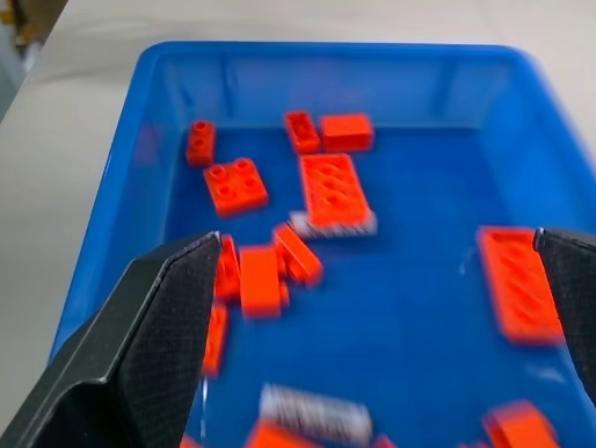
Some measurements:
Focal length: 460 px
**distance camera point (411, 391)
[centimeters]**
It's about 20.6 centimeters away.

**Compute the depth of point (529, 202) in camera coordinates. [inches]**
Close to 10.2 inches.

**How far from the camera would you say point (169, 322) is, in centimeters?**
The depth is 7.3 centimeters.

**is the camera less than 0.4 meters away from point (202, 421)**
Yes.

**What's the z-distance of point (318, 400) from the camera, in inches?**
Point (318, 400) sits about 7.9 inches away.

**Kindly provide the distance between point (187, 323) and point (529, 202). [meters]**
They're about 0.235 meters apart.

